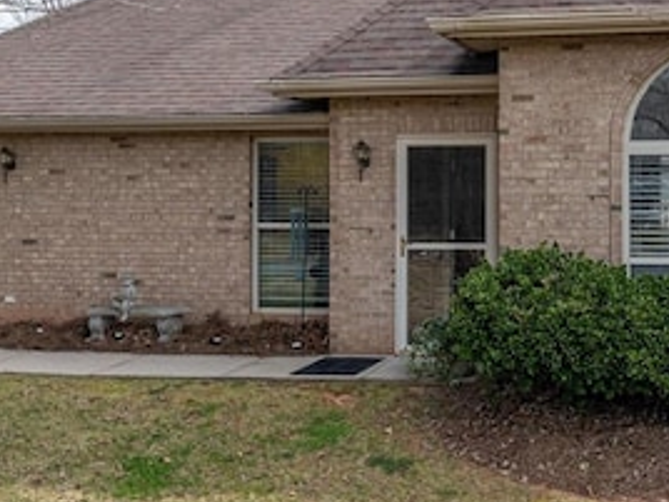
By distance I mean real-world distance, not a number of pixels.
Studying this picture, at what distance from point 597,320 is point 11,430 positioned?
475 centimetres

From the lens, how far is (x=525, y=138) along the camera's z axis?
754 cm

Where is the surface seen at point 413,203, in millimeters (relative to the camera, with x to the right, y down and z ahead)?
(846, -505, 8927)

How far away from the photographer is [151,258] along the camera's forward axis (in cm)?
1091

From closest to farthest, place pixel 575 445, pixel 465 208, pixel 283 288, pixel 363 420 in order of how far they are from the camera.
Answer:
pixel 575 445, pixel 363 420, pixel 465 208, pixel 283 288

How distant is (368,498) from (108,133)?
681 centimetres

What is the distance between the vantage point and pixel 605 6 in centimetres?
705

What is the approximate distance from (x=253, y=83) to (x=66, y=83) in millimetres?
2691

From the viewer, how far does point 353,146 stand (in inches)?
357

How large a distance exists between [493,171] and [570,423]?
10.5 ft

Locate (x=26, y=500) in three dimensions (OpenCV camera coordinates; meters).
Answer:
(-1.94, 1.60, 6.09)

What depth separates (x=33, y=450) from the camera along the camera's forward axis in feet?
23.0

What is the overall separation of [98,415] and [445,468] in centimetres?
319

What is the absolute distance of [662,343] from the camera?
18.9 ft

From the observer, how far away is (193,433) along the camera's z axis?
23.3 feet

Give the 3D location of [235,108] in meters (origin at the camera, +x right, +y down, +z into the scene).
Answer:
(-1.10, -1.67, 10.19)

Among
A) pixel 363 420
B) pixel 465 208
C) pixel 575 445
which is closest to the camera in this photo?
pixel 575 445

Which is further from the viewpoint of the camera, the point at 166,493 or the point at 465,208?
the point at 465,208

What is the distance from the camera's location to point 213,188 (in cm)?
1063

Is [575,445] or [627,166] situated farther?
[627,166]

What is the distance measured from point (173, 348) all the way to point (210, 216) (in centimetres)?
163

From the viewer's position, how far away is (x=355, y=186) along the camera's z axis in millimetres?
9073

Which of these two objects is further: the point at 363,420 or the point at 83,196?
the point at 83,196
